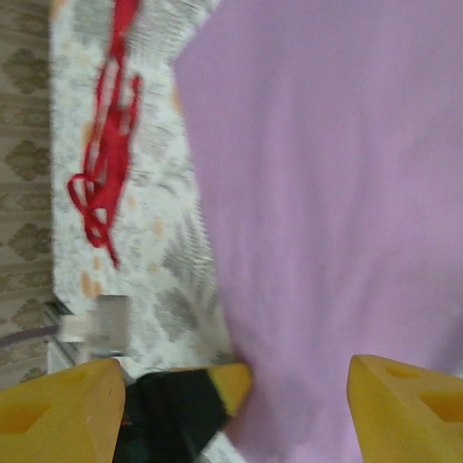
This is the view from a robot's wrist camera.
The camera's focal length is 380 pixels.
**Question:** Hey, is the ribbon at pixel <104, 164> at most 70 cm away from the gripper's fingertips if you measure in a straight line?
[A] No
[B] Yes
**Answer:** [B]

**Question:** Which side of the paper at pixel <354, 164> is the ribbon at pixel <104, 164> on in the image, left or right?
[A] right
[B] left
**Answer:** [B]

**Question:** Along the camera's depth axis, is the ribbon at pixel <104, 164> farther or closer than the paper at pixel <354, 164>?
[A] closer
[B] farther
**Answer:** [B]

